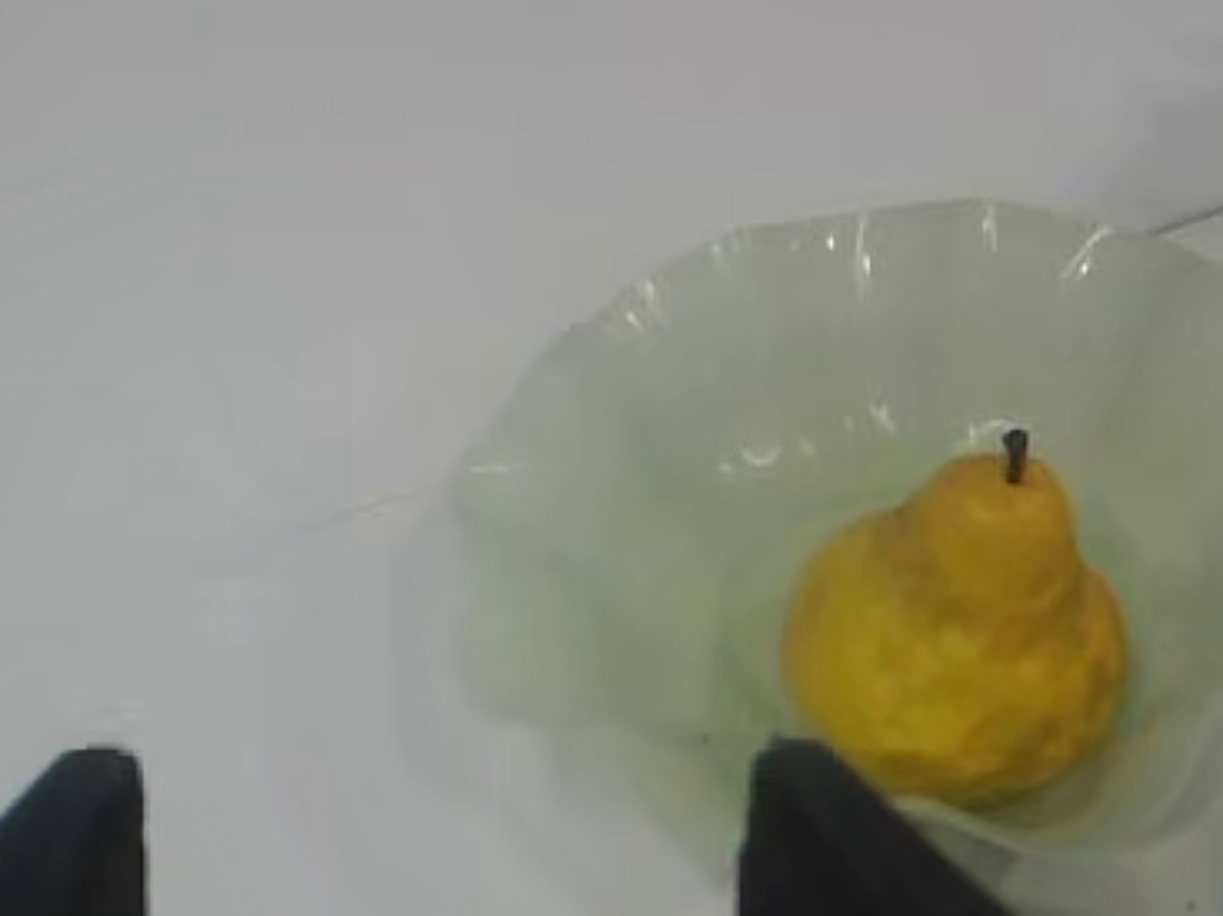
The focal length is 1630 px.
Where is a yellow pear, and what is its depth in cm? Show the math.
Pixel: (951, 634)
Endpoints: (808, 717), (1097, 573)
Span in the image = √((1097 − 808)² + (717 − 573)²) = 323 px
Real span ≈ 7.0 cm
Depth = focal length × real span ÷ span in the image = 1630 × 7.0 ÷ 323 = 35.3 cm
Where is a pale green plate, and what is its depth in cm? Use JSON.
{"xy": [774, 384], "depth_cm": 48.1}
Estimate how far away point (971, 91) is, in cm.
59.6
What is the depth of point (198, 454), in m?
0.569
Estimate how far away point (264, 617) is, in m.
0.501
